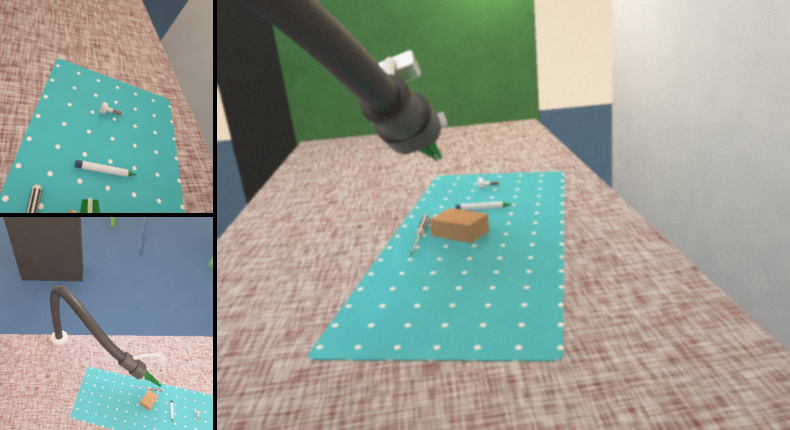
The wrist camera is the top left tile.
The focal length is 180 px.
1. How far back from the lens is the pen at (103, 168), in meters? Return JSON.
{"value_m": 0.235}
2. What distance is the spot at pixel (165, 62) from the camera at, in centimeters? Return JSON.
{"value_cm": 50.6}
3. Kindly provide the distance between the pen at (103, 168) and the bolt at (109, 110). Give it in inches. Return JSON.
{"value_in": 4.2}
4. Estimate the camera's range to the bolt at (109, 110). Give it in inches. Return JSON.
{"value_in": 12.0}
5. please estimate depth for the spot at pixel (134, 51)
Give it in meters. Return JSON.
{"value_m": 0.482}
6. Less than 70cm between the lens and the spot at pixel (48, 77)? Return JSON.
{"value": true}
